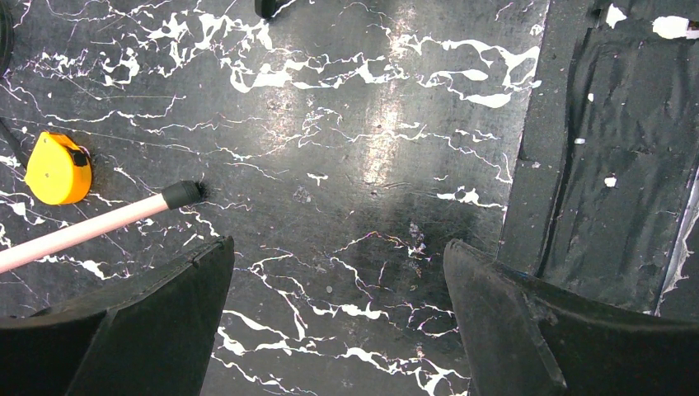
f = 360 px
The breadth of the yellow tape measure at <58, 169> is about 5.9 cm.
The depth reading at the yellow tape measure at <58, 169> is 31.3 cm.
